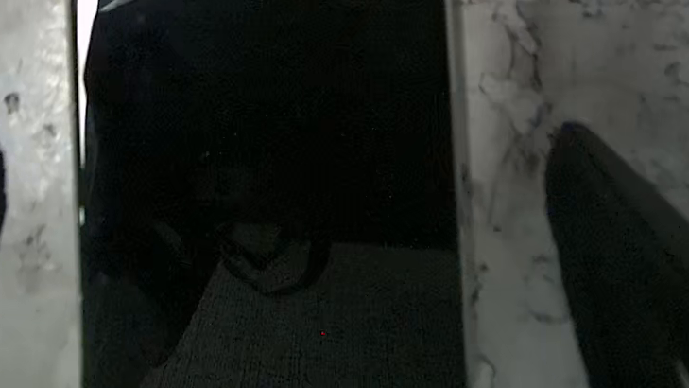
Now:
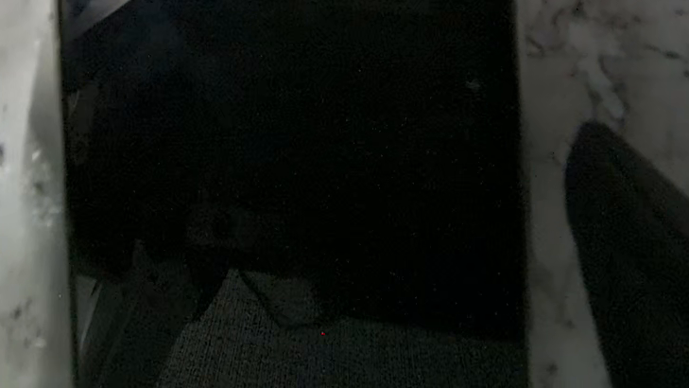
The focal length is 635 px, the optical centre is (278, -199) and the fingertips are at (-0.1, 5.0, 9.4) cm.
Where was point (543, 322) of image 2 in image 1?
[474, 228]
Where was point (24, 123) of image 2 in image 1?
[37, 74]
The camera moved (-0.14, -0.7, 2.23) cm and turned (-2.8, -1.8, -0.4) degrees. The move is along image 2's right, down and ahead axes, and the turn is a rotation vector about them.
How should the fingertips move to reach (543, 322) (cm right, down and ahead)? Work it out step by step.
Match in image 1: (474, 228)
Lens distortion: small
Without the rotation = (474, 228) rotated by (2.8, 1.8, 0.4) degrees = (487, 190)
Disparity in y = 190 - 322 = -132 px
Pixels from centre = 190 - (-199) = 389 px
Depth = (focal length × move down - pixels from centre × move ahead) / disparity = (635 × (-0.7) - 389 × 2.23) / (-132) = (-444.5 - 867.47) / (-132) = -1311.97 / (-132) = 9.9 cm
Right of the camera ≈ 4.2 cm
Down from the camera ≈ 7.6 cm
From the fingertips = (right, down, depth) - fingertips = (4.2, 7.6, 9.9) - (-0.1, 5.0, 9.4) = (4.3, 2.6, 0.5) cm
Between the fingers? no
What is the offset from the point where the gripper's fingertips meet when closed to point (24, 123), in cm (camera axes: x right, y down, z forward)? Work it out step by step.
Match in image 1: (37, 74)
Lens distortion: small
Without the rotation = (37, 74) rotated by (2.8, 1.8, 0.4) degrees = (62, 34)
Disparity in y = 34 - 123 = -89 px
Pixels from centre = 34 - (-199) = 233 px
Depth = (focal length × move down - pixels from centre × move ahead) / disparity = (635 × (-0.7) - 233 × 2.23) / (-89) = (-444.5 - 519.59) / (-89) = -964.09 / (-89) = 10.8 cm
Right of the camera ≈ -4.3 cm
Down from the camera ≈ 5.1 cm
From the fingertips = (right, down, depth) - fingertips = (-4.3, 5.1, 10.8) - (-0.1, 5.0, 9.4) = (-4.2, 0.1, 1.4) cm
Between the fingers? maybe
